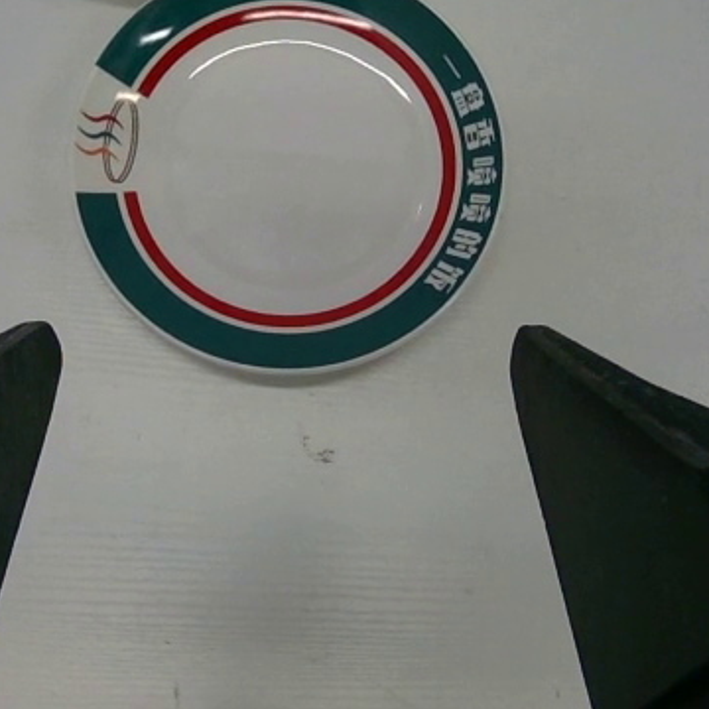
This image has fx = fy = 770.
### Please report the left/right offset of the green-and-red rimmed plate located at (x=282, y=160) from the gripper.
left: 10 mm

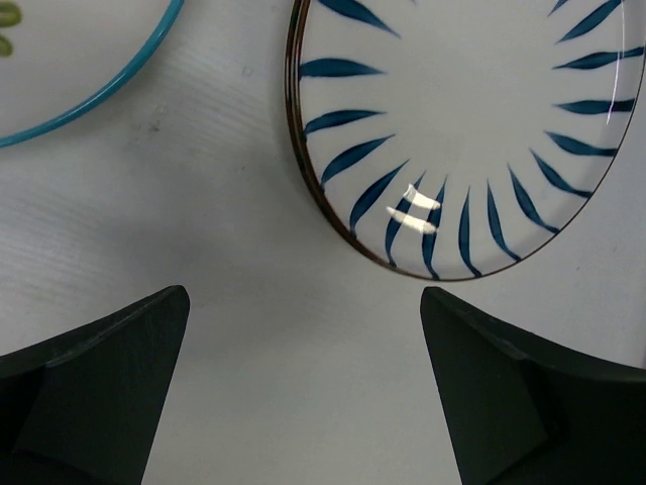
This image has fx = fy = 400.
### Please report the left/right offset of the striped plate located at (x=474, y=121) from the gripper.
right: 87 mm

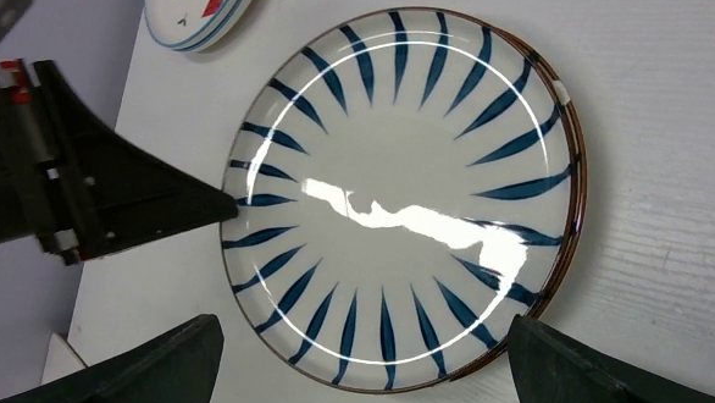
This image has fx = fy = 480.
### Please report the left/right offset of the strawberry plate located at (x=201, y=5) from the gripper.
left: 150 mm

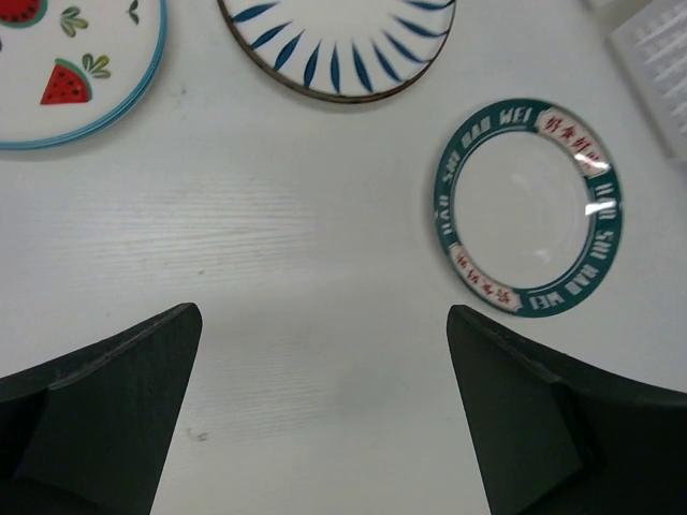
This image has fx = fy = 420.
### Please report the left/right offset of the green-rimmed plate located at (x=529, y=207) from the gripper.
right: 183 mm

